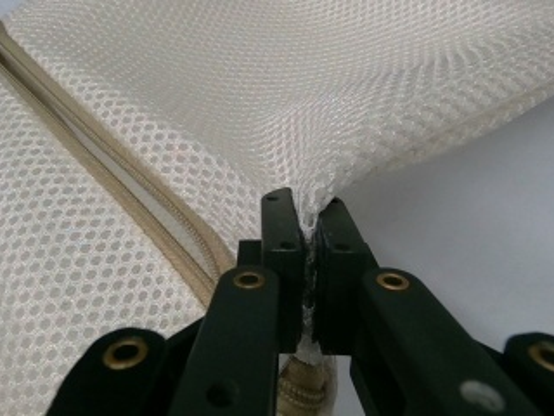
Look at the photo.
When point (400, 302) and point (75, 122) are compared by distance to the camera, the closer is point (400, 302).
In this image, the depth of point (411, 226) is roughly seventeen centimetres.
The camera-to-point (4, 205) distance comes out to eleven centimetres.
